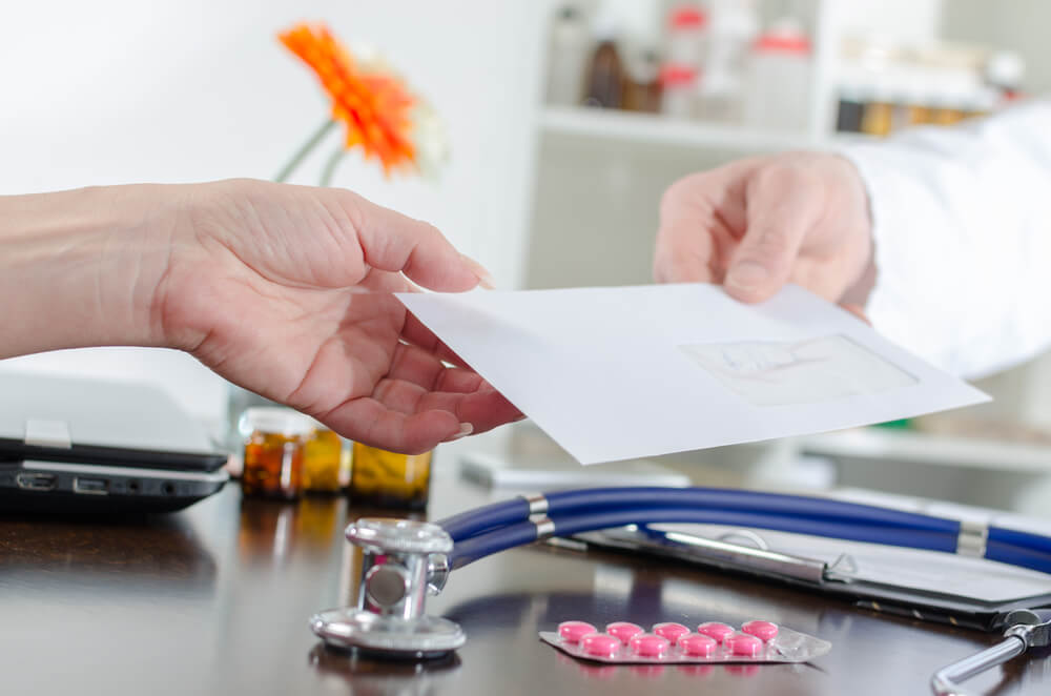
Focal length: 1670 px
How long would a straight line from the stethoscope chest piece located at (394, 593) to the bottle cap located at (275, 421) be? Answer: Roughly 23.6 centimetres.
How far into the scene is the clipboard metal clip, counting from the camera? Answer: Depth: 63.0 centimetres.
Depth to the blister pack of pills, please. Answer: Approximately 51.4 centimetres.
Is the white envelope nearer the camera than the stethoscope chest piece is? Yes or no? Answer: no
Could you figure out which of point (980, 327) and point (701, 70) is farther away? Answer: Looks like point (701, 70).
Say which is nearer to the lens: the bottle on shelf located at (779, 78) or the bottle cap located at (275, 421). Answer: Pretty sure it's the bottle cap.
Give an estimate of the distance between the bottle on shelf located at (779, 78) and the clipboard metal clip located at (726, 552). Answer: Approximately 115.8 centimetres.
